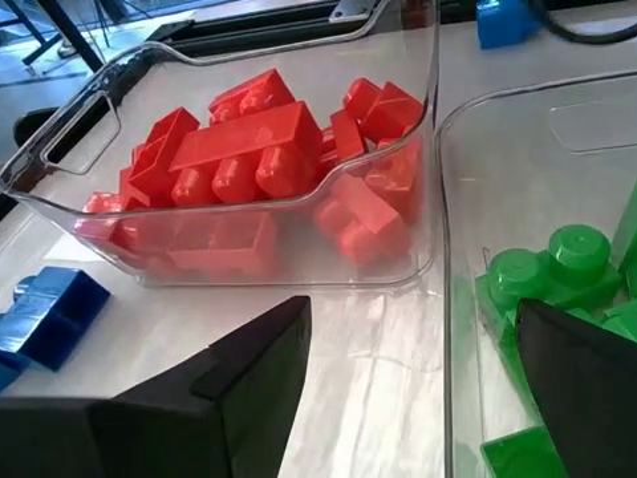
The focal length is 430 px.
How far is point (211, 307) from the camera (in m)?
0.291
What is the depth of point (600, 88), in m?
0.338
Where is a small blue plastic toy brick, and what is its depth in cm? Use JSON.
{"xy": [37, 332], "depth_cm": 27.0}
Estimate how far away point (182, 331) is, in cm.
28.5
